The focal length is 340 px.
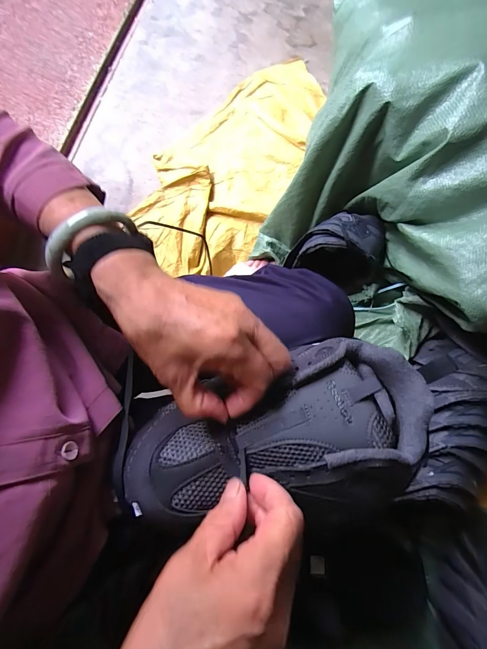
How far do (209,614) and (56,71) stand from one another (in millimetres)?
1375

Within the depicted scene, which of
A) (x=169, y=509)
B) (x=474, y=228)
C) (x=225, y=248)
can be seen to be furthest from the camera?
(x=225, y=248)

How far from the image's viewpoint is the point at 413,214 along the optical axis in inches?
21.71

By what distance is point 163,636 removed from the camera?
0.597ft

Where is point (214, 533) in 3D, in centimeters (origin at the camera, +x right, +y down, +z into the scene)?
(-1.7, 12.5, 22.2)

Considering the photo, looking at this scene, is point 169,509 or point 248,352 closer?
point 248,352

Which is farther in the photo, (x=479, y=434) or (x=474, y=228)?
(x=479, y=434)

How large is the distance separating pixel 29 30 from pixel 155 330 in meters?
1.452

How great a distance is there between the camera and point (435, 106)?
0.479m

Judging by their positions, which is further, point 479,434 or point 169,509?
point 479,434

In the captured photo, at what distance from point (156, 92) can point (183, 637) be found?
1.164m

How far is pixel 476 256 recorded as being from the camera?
1.571ft

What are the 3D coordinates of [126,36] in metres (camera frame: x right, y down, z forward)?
(-0.373, -0.918, 0.996)

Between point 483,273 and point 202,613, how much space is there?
1.695 feet

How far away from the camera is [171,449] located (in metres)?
0.277

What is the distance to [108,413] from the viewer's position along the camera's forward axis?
1.023ft

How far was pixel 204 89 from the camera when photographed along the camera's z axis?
94.1cm

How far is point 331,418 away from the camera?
256mm

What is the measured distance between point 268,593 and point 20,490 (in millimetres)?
168

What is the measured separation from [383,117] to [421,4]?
0.234 meters

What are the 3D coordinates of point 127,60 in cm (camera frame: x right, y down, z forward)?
(-35.6, -81.6, 97.3)

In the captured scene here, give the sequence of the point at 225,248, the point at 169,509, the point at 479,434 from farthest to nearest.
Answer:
the point at 225,248 → the point at 479,434 → the point at 169,509

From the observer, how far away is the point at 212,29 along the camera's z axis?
0.989 m
